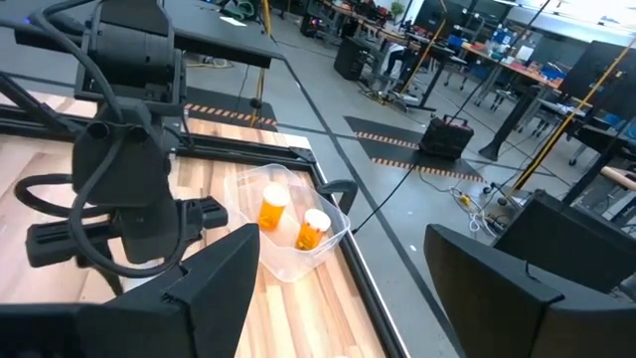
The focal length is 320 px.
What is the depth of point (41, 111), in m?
0.561
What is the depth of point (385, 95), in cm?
468.3
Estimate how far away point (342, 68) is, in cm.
521.4
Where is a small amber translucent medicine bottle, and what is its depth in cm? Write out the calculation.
Position in the image: (316, 222)
Edges: (301, 227), (324, 234)
Span in pixels = sqrt((324 - 301)^2 + (234 - 227)^2) = 24 px
Real span: about 3.9 cm
Depth = focal length * real span / span in pixels = 320 * 3.9 / 24 = 52.0 cm
